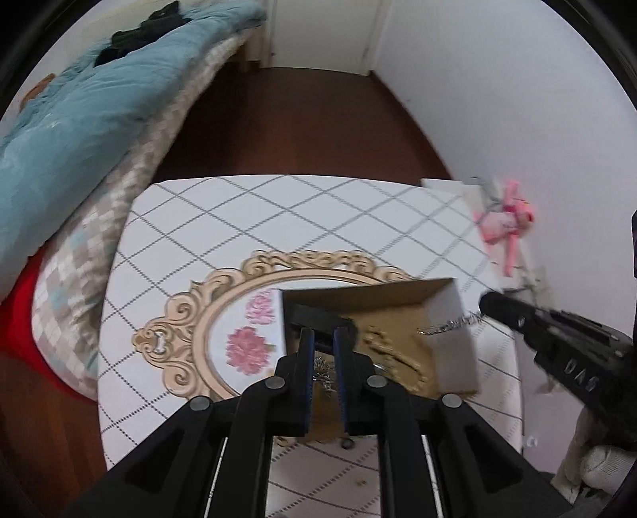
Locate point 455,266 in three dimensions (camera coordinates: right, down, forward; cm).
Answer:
(19.7, -0.6, 31.9)

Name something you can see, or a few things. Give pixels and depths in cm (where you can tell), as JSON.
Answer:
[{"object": "thin silver chain", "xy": [450, 325]}, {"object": "blue blanket", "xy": [80, 119]}, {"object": "ornate oval tray", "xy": [223, 287], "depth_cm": 25.5}, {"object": "table", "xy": [318, 210], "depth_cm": 31.9}, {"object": "open cardboard box", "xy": [358, 297], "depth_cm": 22.4}]

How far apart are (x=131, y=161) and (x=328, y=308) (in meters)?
0.428

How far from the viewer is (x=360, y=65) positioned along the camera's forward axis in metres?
1.552

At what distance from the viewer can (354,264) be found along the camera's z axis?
293 mm

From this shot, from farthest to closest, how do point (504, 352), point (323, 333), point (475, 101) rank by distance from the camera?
point (475, 101), point (504, 352), point (323, 333)

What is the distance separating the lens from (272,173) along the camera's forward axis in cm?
94.1

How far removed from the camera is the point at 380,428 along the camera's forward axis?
0.063 metres

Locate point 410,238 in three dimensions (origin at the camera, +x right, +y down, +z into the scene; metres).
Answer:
(0.126, -0.045, 0.325)

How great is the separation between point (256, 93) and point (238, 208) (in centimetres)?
145.7

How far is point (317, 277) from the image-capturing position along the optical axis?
27.8 centimetres

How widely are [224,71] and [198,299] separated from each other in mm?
2125

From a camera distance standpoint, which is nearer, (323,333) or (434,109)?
(323,333)

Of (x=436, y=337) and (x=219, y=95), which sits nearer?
(x=436, y=337)

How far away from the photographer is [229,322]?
0.790ft

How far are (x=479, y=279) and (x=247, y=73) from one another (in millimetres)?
2081

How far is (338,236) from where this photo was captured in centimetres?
30.7

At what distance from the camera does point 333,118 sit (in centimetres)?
120.4
